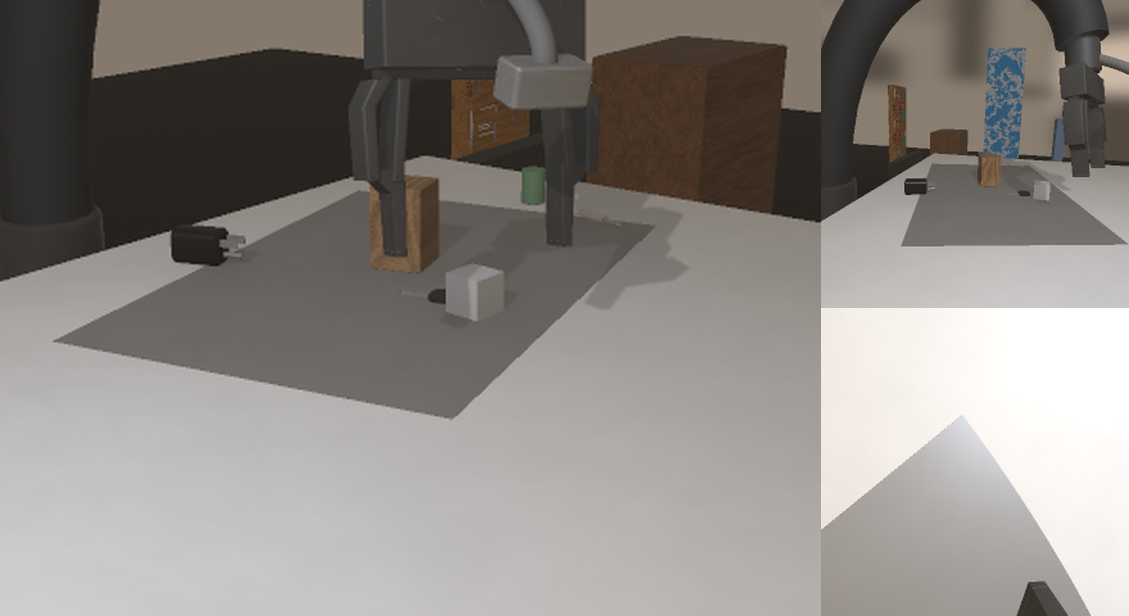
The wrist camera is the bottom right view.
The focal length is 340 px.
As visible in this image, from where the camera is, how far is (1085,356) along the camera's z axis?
0.201 metres

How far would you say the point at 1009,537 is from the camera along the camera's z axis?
196 millimetres

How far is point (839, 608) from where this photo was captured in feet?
0.549

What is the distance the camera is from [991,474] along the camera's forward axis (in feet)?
0.613

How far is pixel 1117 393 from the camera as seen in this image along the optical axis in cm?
21.2

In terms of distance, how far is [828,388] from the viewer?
0.153 m

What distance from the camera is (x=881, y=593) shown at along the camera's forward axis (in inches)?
6.86

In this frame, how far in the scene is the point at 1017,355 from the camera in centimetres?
18.5

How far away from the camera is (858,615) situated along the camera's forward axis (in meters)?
0.171
